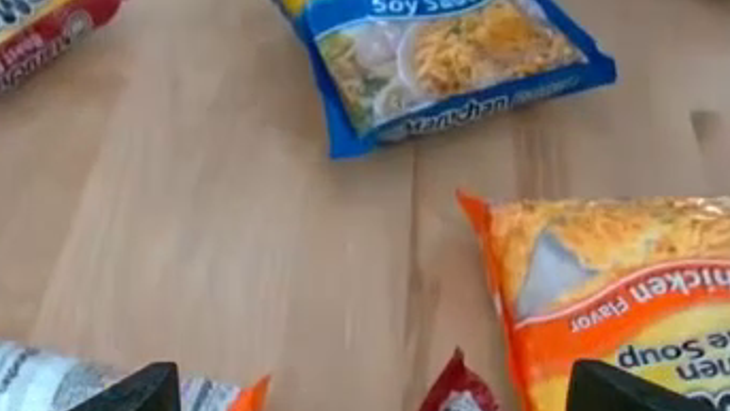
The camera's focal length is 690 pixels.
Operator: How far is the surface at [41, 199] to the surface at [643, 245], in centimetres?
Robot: Best guess: 23.8cm.
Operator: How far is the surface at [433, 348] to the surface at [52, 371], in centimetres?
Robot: Best guess: 13.6cm.
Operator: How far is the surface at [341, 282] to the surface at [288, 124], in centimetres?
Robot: Best guess: 8.8cm.
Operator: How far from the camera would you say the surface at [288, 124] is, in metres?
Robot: It's 0.324m away.
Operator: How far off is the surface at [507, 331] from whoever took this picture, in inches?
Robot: Roughly 9.8in from the viewpoint.
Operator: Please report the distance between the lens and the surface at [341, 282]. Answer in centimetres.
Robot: Maybe 27.4cm.
